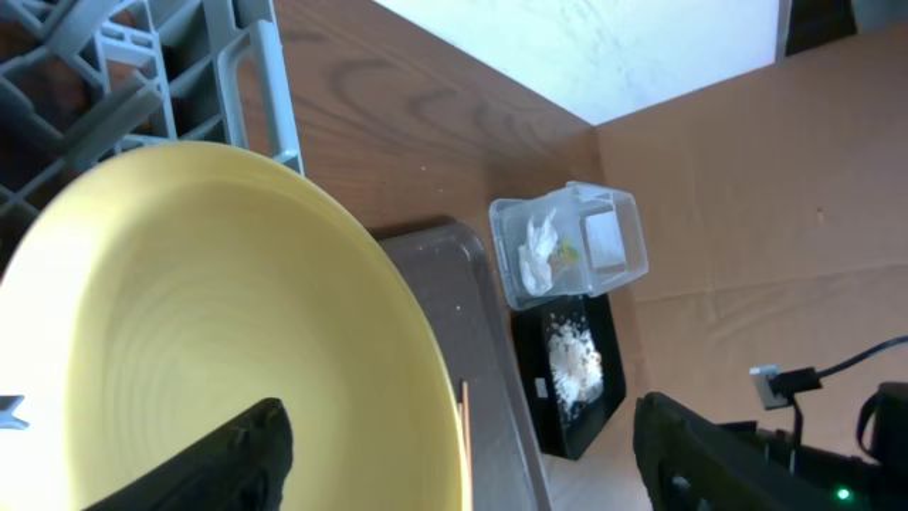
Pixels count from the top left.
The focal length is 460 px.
the yellow plate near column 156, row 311 left/right of gripper - Left
end effector to the yellow plate axial - 2.6 inches
